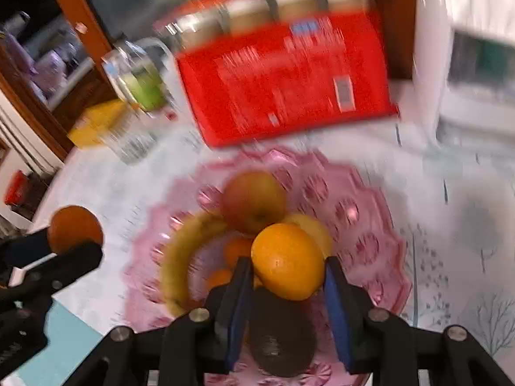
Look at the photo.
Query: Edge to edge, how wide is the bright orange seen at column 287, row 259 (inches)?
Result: 1.4 inches
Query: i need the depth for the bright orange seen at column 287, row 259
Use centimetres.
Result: 11.1 centimetres
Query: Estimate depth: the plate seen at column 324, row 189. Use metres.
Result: 0.278 metres
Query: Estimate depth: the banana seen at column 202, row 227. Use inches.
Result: 10.7 inches
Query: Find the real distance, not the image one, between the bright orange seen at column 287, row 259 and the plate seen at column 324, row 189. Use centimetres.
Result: 17.5 centimetres
